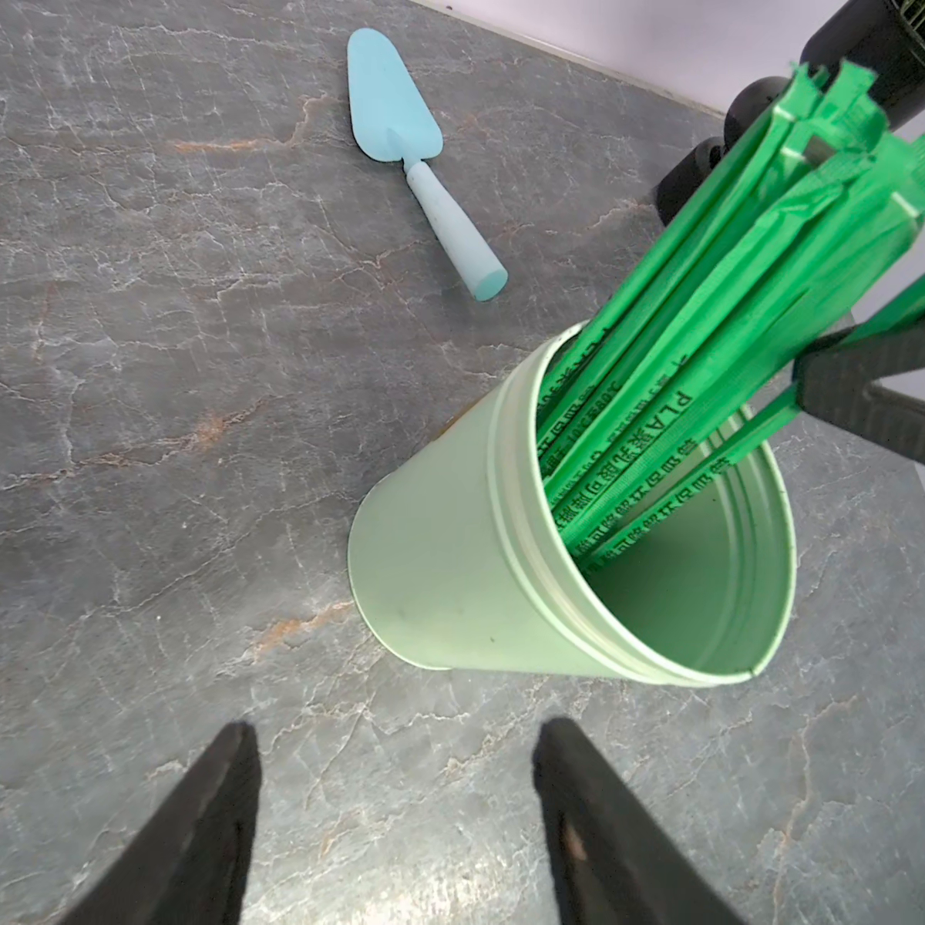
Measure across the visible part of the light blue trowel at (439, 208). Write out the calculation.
Actual size ≈ 19.8 cm
Opposite edges: (348, 45), (489, 298)
Size in the image = √((489 − 348)² + (298 − 45)²) = 290 px
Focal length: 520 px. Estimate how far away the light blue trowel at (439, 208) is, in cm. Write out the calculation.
Depth = focal length × actual size ÷ size in the image = 520 × 19.8 ÷ 290 = 35.5 cm
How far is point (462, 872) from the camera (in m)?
0.247
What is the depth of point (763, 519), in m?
0.177
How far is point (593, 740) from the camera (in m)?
0.294
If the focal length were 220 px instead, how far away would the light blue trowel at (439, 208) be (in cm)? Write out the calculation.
Depth = focal length × actual size ÷ size in the image = 220 × 19.8 ÷ 290 = 15.0 cm
